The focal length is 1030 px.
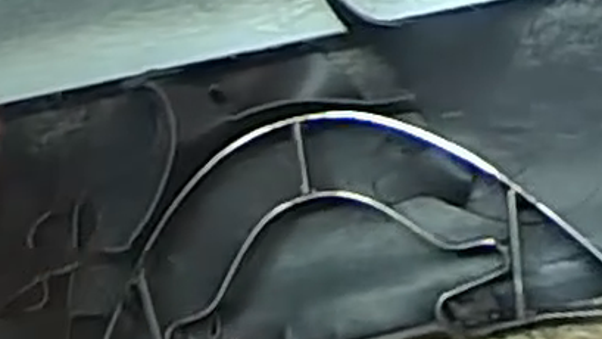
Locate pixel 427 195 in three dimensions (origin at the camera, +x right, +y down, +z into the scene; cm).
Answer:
(6.1, 1.2, 49.3)

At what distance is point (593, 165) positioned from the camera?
474 millimetres

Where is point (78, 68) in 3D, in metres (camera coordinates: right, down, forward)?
(-0.102, -0.046, 0.480)

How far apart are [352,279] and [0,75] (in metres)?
0.188

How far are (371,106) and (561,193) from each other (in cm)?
9.8

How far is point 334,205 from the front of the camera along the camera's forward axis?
1.615 feet

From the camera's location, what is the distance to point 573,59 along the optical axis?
47.8 centimetres

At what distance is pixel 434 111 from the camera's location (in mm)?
484

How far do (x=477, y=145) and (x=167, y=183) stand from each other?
145mm

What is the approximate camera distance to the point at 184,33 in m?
0.469

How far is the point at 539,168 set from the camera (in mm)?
477

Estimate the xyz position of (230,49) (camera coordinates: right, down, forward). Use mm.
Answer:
(-31, -54, 463)

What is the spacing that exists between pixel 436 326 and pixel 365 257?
5.3 cm

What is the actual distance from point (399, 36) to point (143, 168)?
142mm

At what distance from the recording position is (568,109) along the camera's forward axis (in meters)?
0.478

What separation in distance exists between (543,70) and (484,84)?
0.029 m

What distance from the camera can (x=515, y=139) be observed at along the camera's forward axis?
18.89 inches

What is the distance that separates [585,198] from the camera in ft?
1.550
